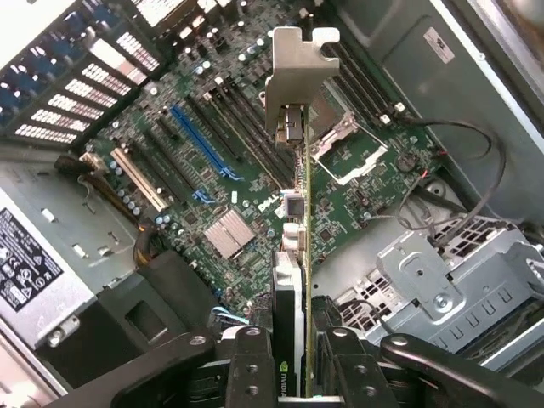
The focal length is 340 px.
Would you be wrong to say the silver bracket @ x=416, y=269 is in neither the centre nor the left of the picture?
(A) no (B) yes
A
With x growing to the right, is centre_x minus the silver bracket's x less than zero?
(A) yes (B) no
A
